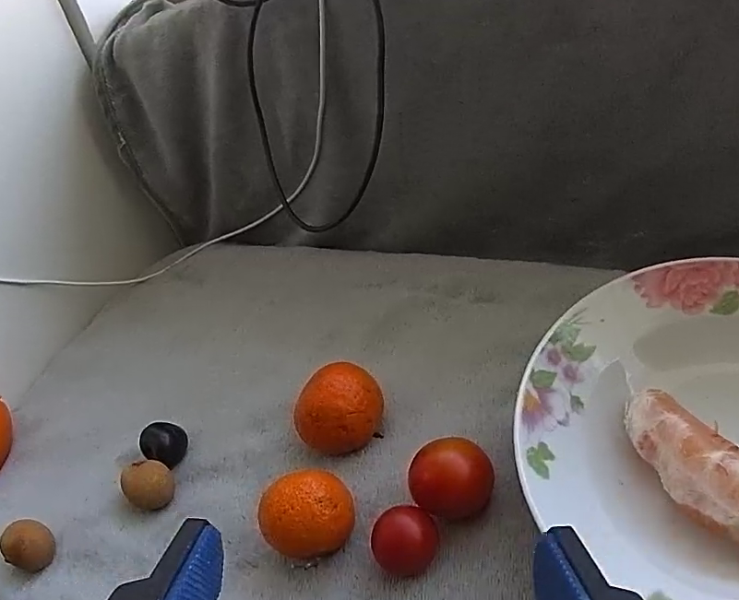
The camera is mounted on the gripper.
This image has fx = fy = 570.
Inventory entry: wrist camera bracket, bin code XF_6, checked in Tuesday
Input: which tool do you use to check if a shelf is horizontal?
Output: a spirit level
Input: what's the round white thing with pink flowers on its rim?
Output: a plate
Input: If I'm looking through this camera, how far away is the point at <275, 525> in centimeters? Roughly is fine. Number only.
Output: 19
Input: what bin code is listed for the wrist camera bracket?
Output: The bin code for the wrist camera bracket is XF_6.
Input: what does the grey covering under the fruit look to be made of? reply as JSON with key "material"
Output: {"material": "fabric"}
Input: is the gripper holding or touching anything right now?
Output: No, the jaws are open and nothing is held between them.
